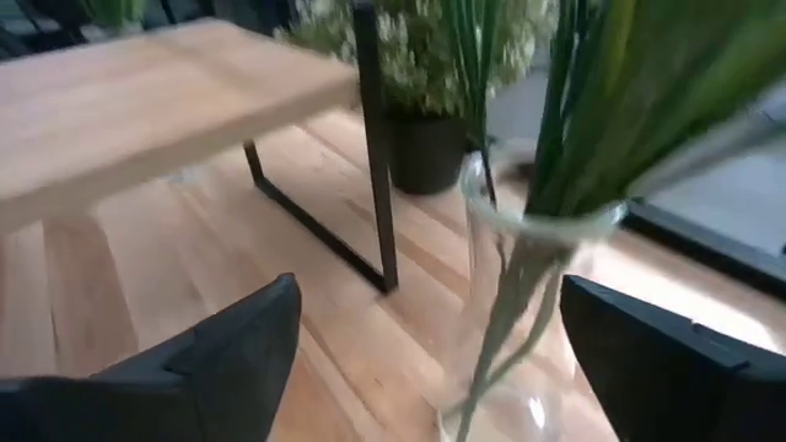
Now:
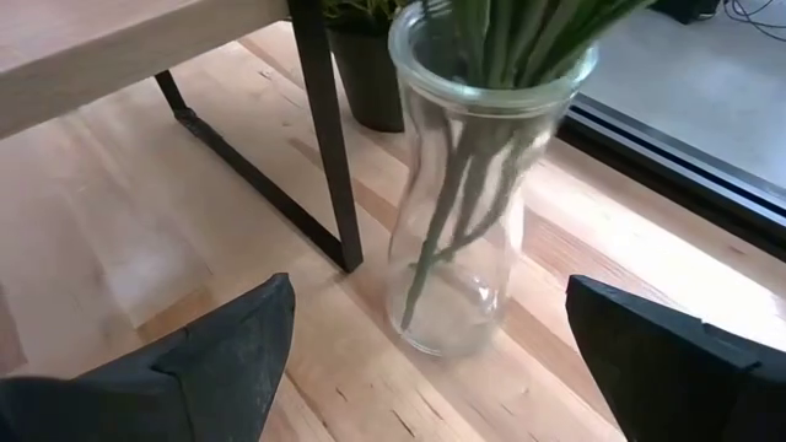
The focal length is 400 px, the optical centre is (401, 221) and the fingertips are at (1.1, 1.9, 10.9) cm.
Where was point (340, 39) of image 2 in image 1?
[388, 126]
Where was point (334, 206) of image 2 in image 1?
[381, 251]
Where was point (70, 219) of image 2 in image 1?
[175, 252]
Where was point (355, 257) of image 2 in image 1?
[393, 283]
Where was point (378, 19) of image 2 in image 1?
[417, 110]
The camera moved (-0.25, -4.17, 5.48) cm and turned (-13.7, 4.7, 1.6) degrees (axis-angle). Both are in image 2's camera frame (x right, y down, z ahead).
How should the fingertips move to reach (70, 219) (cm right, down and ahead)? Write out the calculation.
Match in image 1: (175, 252)
Lens distortion: small
With the camera's turn undone = (175, 252) rotated by (13.7, -4.7, -1.6) degrees = (127, 162)
Parallax in x = 127 - 70 = 57 px
Pixels from centre = 127 - 401 = -274 px
Depth = (focal length * move right - pixels from centre * move ahead) / parallax = (400 * (-0.25) - (-274) * 5.48) / 57 = (-100 - (-1501.52)) / 57 = 1401.52 / 57 = 24.6 cm
Right of the camera ~ -20.7 cm
Down from the camera ~ -0.1 cm
From the fingertips = (right, down, depth) - fingertips = (-20.7, -0.1, 24.6) - (1.1, 1.9, 10.9) = (-21.8, -2.0, 13.7) cm
Between the fingers? no
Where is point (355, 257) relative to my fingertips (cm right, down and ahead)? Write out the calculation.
Match in image 1: (393, 283)
Lens distortion: small
With the camera's turn undone = (393, 283) rotated by (13.7, -4.7, -1.6) degrees = (360, 187)
Parallax in y = 187 - 257 = -70 px
Pixels from centre = 187 - 221 = -34 px
Depth = (focal length * move down - pixels from centre * move ahead) / parallax = (400 * (-4.17) - (-34) * 5.48) / (-70) = (-1668 - (-186.32)) / (-70) = -1481.68 / (-70) = 21.2 cm
Right of the camera = (x - centre x) * depth / focal length = (355 - 401) * 21.2 / 400 = -2.4 cm
Down from the camera = (y - centre y) * depth / focal length = (257 - 221) * 21.2 / 400 = 1.9 cm
From the fingertips = (right, down, depth) - fingertips = (-2.4, 1.9, 21.2) - (1.1, 1.9, 10.9) = (-3.5, 0.0, 10.3) cm
Between the fingers? no
